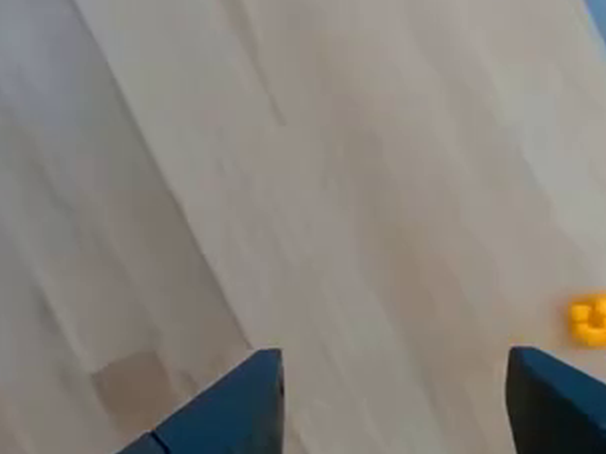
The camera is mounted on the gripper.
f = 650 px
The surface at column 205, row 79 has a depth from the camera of 24.4 centimeters.
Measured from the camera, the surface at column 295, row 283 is 23.7 centimeters away.
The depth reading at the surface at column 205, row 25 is 24.8 centimeters.
